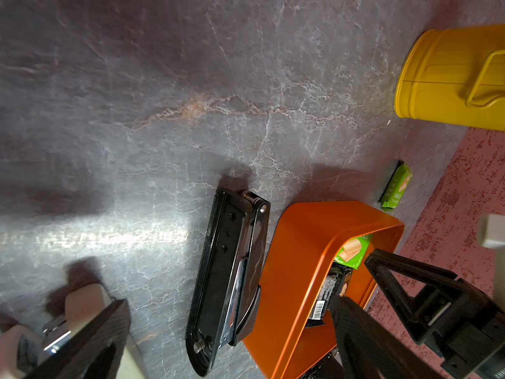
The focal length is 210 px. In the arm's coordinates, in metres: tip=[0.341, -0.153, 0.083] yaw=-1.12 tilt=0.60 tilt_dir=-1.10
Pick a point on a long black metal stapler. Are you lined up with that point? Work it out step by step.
Long black metal stapler: pixel (225, 279)
Where the gripper would land, going straight down: (173, 226)
Gap right in the image ≈ 0.026 m
Gap up in the image ≈ -0.040 m
Image right, in the arm's axes = (cos(yaw), sin(yaw)) = (cos(-1.12), sin(-1.12)) = (0.436, -0.900)
Image up, in the arm's axes = (-sin(yaw), cos(yaw)) = (0.900, 0.436)
Move = gap right × image right + gap up × image up = 0.026 × (0.436, -0.900) + (-0.040) × (0.900, 0.436) = (-0.025, -0.041) m
Goal = tip + move = (0.341, -0.153) + (-0.025, -0.041) = (0.316, -0.194) m
Length of the move = √((-0.025)² + (-0.041)²) = 0.048 m
Lined up (within 0.02 m)? 0.048 ≥ 0.02, so no
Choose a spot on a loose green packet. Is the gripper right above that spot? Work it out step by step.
Loose green packet: pixel (395, 186)
Where the gripper would land, going straight down: (173, 226)
Gap right in the image ≈ 0.360 m
Gap up in the image ≈ -0.066 m (measured in the arm's xy plane; from this camera angle, the point appears above the landing spot)
Image right, in the arm's axes = (cos(yaw), sin(yaw)) = (cos(-1.12), sin(-1.12)) = (0.436, -0.900)
Image up, in the arm's axes = (-sin(yaw), cos(yaw)) = (0.900, 0.436)
Move = gap right × image right + gap up × image up = 0.360 × (0.436, -0.900) + (-0.066) × (0.900, 0.436) = (0.098, -0.353) m
Goal = tip + move = (0.341, -0.153) + (0.098, -0.353) = (0.439, -0.506) m
Length of the move = √(0.098² + (-0.353)²) = 0.366 m
Lined up (within 0.02 m)? 0.366 ≥ 0.02, so no
